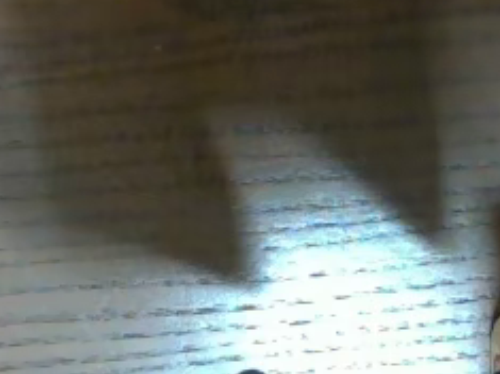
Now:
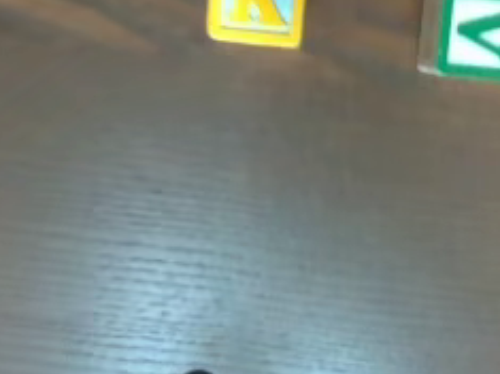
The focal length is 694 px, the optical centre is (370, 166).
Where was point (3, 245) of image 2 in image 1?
out of view
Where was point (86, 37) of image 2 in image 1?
out of view
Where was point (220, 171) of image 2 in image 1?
out of view
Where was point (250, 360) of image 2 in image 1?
out of view
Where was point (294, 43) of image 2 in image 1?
out of view
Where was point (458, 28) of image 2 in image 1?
out of view
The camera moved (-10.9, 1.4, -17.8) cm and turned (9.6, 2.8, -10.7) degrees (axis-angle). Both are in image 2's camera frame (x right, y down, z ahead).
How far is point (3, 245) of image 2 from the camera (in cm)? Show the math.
Same point in image 1: out of view, so can't triangulate
Depth by eye ~ 25.5 cm
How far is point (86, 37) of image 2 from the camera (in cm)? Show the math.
Same point in image 1: out of view, so can't triangulate
Depth by eye ~ 24.5 cm
